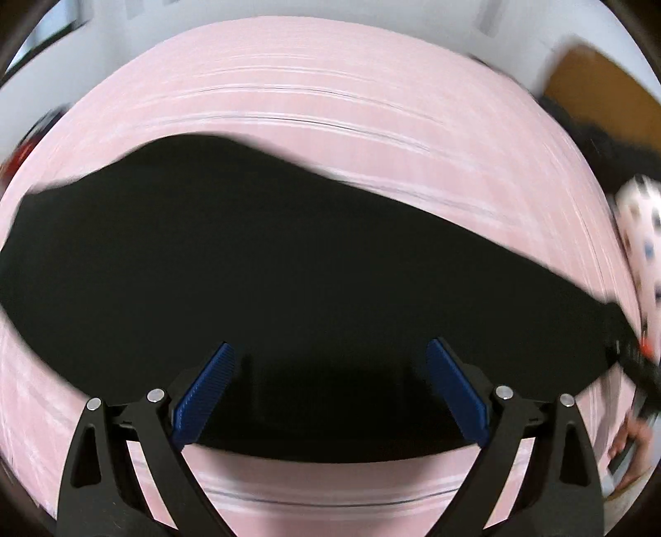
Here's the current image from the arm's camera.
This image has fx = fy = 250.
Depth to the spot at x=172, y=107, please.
25.3 cm
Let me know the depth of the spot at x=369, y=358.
14.8 cm
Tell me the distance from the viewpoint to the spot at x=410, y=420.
13.5 cm
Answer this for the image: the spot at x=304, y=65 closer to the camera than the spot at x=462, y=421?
no
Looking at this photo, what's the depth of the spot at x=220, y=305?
14.7 cm
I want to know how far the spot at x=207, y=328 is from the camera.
14.0 cm
